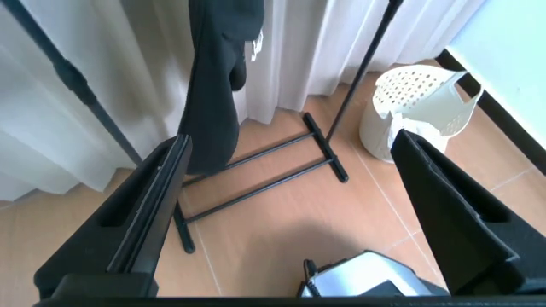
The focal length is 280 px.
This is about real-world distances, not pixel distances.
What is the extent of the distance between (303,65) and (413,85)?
565 mm

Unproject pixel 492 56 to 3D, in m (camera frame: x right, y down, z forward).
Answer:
(1.168, -0.513, 1.437)

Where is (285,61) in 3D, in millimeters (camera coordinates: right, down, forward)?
(62, -387, 1155)

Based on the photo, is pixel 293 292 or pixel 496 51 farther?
pixel 496 51

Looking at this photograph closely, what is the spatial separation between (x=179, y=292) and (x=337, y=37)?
1.194m

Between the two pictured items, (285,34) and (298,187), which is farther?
(298,187)

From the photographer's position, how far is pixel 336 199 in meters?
1.270

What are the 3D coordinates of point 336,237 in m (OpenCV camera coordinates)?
(0.284, 0.359, 1.187)

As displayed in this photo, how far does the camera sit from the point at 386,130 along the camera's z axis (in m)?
1.147

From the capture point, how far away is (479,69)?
4.997ft

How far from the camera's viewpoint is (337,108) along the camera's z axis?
151.2cm

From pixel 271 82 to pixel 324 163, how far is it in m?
0.466

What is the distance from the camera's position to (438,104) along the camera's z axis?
1.302 metres

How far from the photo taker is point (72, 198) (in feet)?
4.002

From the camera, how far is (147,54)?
757 millimetres

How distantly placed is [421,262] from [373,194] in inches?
13.20

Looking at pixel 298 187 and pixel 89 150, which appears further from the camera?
pixel 298 187

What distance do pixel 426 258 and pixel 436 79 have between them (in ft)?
2.601

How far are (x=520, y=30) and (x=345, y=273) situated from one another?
1.399m

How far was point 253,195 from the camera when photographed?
4.142ft

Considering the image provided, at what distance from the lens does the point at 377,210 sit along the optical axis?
1.253 metres
